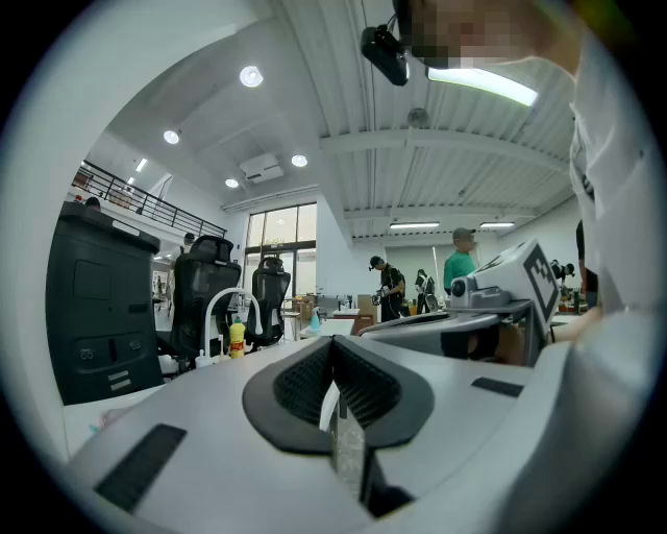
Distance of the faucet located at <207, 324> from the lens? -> 0.40 m.
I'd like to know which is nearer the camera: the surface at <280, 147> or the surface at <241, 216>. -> The surface at <280, 147>.
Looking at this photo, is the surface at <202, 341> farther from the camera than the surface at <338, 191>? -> Nope.
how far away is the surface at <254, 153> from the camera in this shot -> 3.65 m.
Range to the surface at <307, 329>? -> 1.27 m.
